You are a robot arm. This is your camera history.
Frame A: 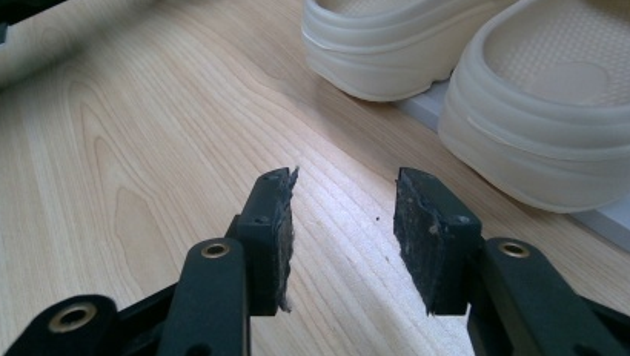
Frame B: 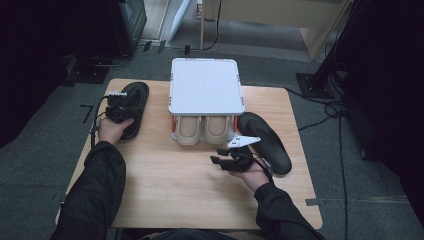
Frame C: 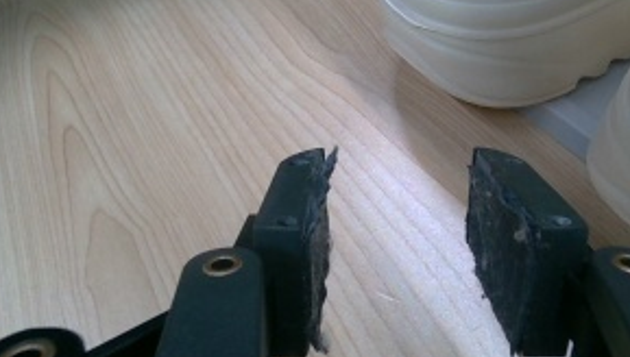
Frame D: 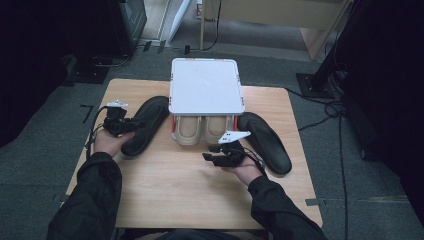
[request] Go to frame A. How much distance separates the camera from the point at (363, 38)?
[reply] In camera coordinates, the point at (363, 38) has a depth of 0.162m.
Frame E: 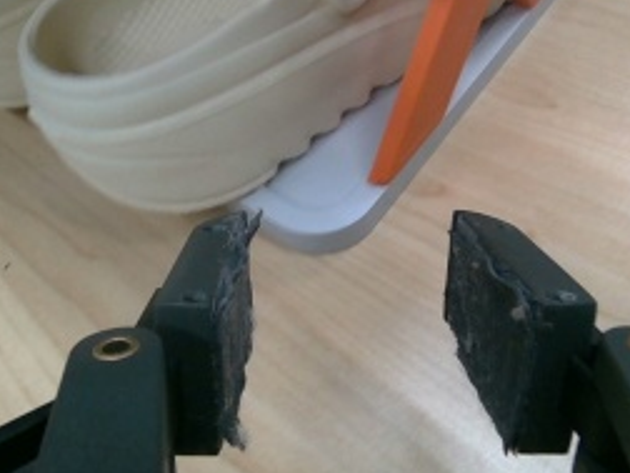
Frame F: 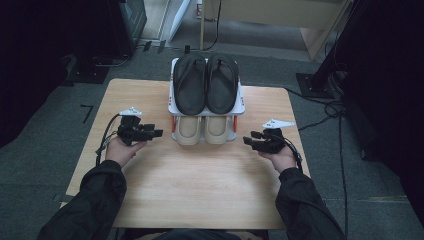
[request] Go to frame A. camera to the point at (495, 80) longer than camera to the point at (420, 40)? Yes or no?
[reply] No.
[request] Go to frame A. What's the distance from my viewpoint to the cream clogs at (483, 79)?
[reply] The image puts the cream clogs at (483, 79) at a depth of 0.125m.
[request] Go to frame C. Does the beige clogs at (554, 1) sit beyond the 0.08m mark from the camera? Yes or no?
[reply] Yes.
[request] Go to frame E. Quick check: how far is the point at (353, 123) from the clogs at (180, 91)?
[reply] The real-world distance between the point at (353, 123) and the clogs at (180, 91) is approximately 0.074m.
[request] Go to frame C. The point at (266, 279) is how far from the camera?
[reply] Looking through the camera, the point at (266, 279) is about 0.076m away.
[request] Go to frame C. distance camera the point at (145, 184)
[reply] The camera sees the point at (145, 184) at a depth of 0.213m.
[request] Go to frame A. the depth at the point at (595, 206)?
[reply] The image puts the point at (595, 206) at a depth of 0.133m.
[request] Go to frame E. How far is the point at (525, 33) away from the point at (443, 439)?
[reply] From the point at (525, 33) to the point at (443, 439) it is 0.171m.
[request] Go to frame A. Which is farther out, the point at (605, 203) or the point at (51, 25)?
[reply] From the camera's viewpoint, the farther of the point at (605, 203) and the point at (51, 25) is the point at (51, 25).
